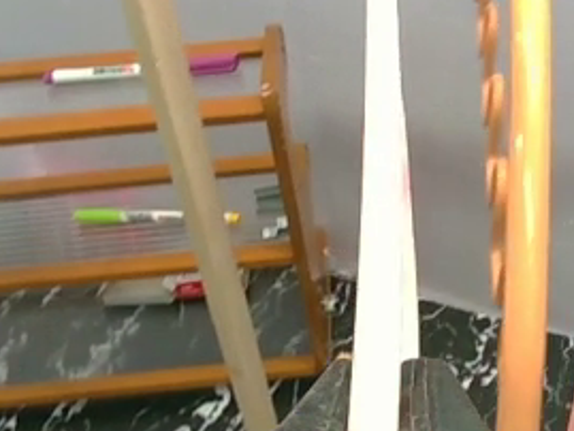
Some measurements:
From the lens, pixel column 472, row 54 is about 67 cm away.
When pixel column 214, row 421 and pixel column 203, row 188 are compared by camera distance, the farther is pixel column 214, row 421.
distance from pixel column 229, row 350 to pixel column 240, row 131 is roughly 26 cm
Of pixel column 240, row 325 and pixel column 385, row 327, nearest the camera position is pixel column 385, row 327.
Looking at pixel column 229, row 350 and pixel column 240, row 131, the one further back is pixel column 240, row 131.
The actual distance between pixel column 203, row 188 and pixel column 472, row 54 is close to 28 cm.
